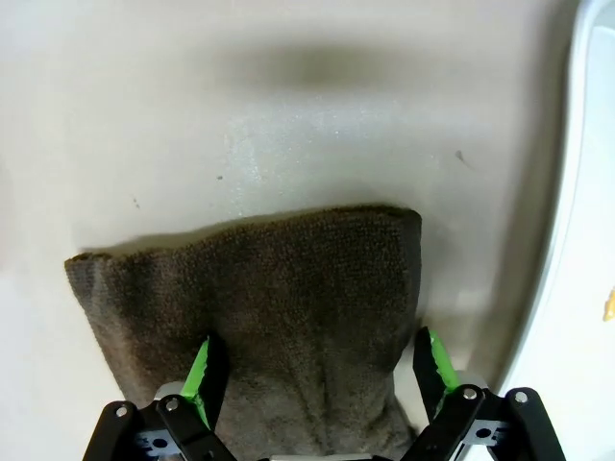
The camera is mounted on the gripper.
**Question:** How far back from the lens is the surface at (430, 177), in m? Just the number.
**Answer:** 0.124

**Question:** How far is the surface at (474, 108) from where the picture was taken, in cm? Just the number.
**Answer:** 11.4

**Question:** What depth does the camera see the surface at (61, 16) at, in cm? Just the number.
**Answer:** 10.2

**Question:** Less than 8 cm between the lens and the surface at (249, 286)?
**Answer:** No

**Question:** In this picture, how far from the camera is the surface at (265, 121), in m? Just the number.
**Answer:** 0.119

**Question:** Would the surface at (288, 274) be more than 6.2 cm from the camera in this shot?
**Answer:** Yes

